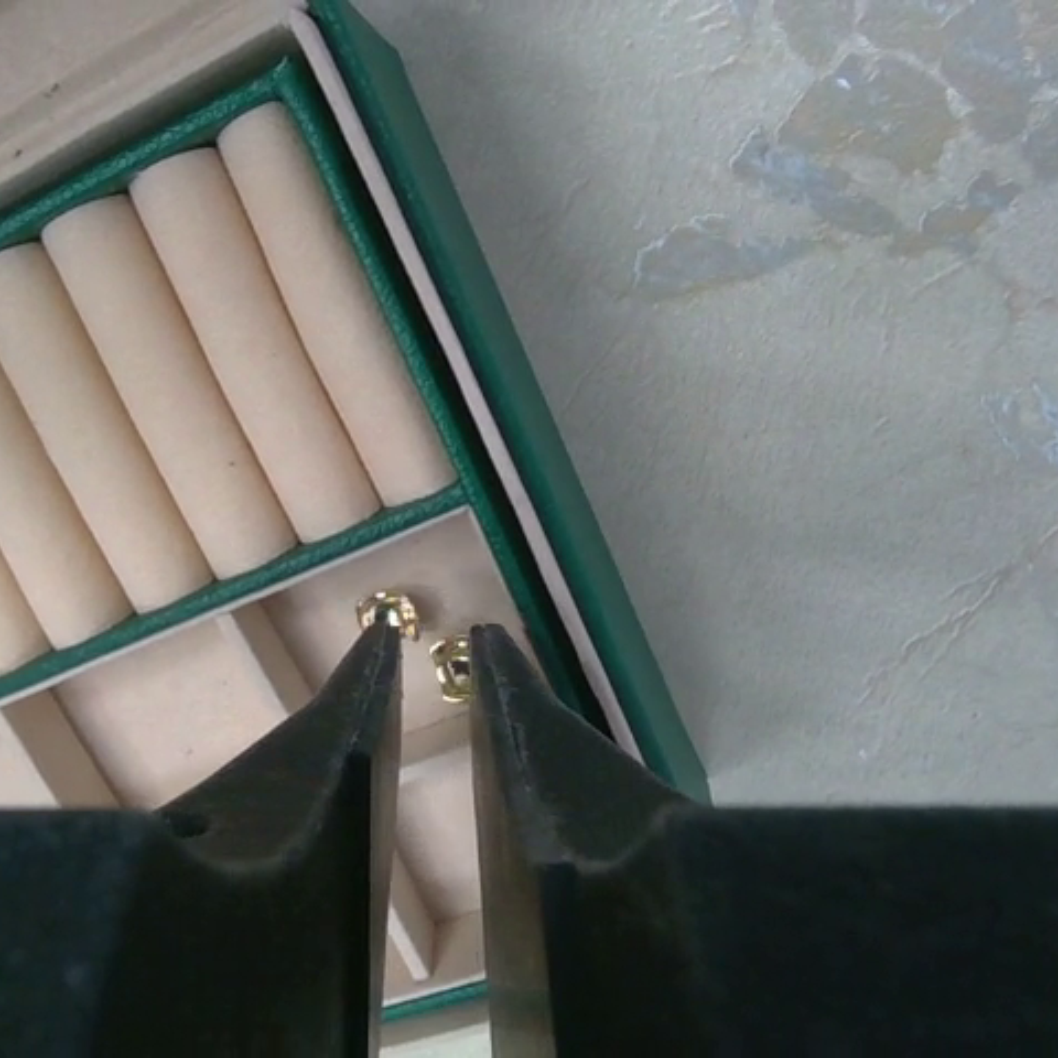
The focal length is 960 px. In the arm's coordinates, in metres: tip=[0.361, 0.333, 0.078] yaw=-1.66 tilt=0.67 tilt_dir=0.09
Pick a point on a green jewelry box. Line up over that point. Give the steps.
Green jewelry box: pixel (311, 60)
Where the gripper would land: (448, 609)
Gap right in the picture ≈ -0.017 m
Gap up in the picture ≈ 0.084 m
Picture right, in the arm's axes = (cos(yaw), sin(yaw)) = (cos(-1.66), sin(-1.66)) = (-0.089, -0.996)
Picture up, in the arm's axes = (-sin(yaw), cos(yaw)) = (0.996, -0.089)
Move = gap right × picture right + gap up × picture up = -0.017 × (-0.089, -0.996) + 0.084 × (0.996, -0.089) = (0.085, 0.009) m
New position = tip + move = (0.361, 0.333) + (0.085, 0.009) = (0.446, 0.342) m
Distance to move = √(0.085² + 0.009²) = 0.085 m
Lined up to begin with (within 0.02 m)? 0.085 ≥ 0.02, so no
